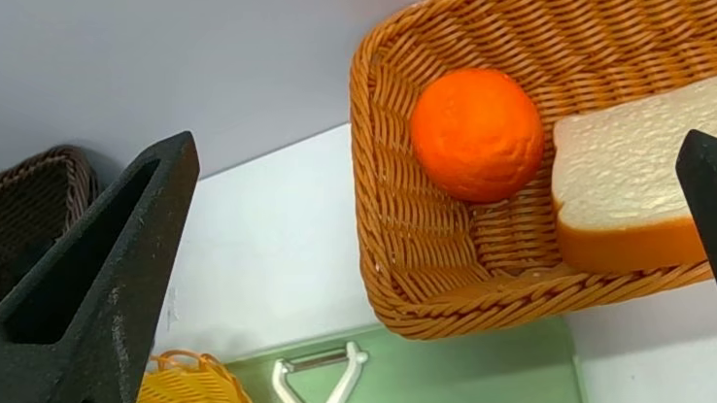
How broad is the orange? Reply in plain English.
I'd estimate 69 millimeters.
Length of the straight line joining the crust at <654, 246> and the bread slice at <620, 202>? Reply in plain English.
Estimated: 26 millimeters.
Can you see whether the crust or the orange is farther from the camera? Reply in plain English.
It would be the orange.
